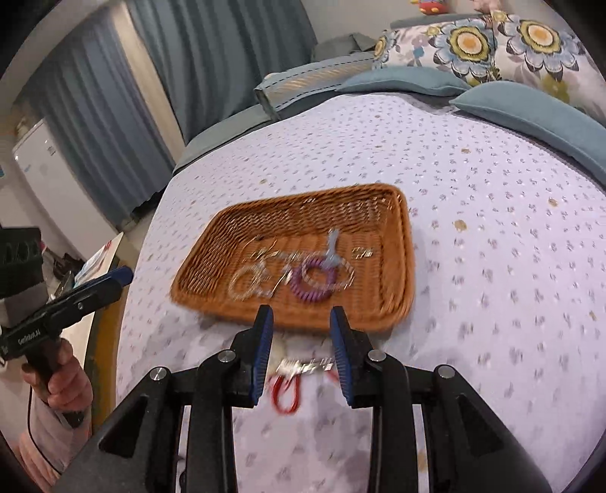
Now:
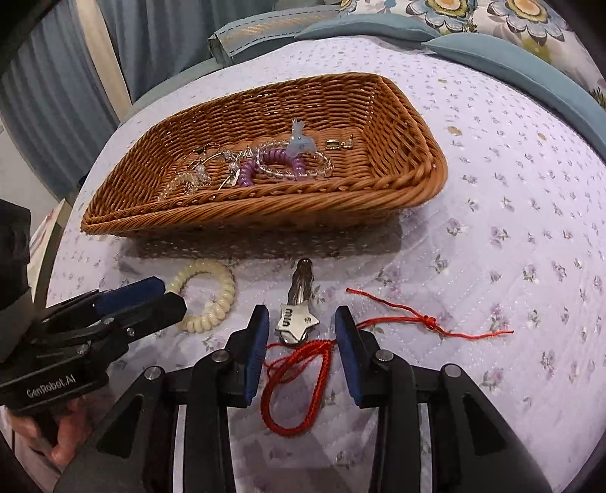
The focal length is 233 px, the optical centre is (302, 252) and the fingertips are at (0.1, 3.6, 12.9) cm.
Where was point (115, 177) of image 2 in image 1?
[194, 258]
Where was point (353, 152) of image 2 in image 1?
[371, 261]
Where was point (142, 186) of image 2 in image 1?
[215, 265]
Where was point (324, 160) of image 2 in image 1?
[348, 273]
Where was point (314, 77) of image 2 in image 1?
[346, 187]
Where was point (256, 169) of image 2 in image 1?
[302, 278]
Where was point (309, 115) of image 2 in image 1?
[343, 221]
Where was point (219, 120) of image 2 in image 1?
[274, 216]
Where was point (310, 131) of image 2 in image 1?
[344, 234]
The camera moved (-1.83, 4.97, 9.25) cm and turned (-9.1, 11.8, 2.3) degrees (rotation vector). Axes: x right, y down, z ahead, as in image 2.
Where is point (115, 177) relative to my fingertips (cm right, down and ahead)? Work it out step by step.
In image 1: (194, 258)
Lens distortion: too large to triangulate
Depth by eye: about 17.9 cm
Right of the camera: about -19.9 cm
Down from the camera: about -7.9 cm
From the fingertips = (right, down, depth) - fingertips = (-19.9, -7.9, 17.9) - (0.1, 3.6, 12.9) = (-20.0, -11.5, 5.0) cm
Between the fingers? no
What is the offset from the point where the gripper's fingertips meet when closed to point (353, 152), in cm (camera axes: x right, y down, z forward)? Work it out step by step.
In image 1: (371, 261)
Lens distortion: too large to triangulate
Depth by eye: about 18.6 cm
Right of the camera: about 4.4 cm
Down from the camera: about -8.7 cm
From the fingertips = (right, down, depth) - fingertips = (4.4, -8.7, 18.6) - (0.1, 3.6, 12.9) = (4.3, -12.3, 5.7) cm
Between the fingers? no
